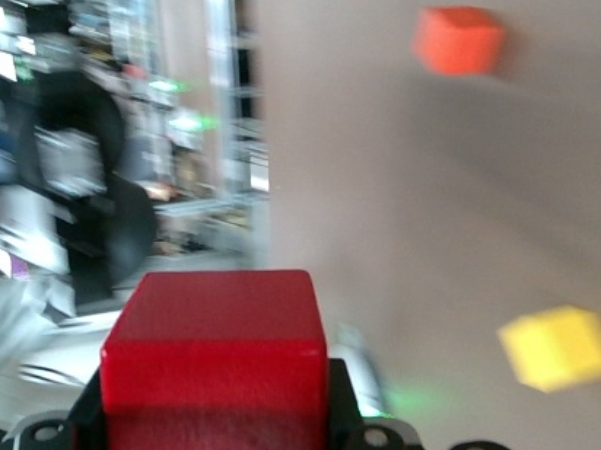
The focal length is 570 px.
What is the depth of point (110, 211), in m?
0.275
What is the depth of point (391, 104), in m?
0.763
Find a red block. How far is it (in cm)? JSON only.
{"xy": [215, 356], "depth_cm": 12.4}
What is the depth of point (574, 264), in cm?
47.7
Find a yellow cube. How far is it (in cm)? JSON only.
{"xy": [559, 348], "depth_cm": 45.7}
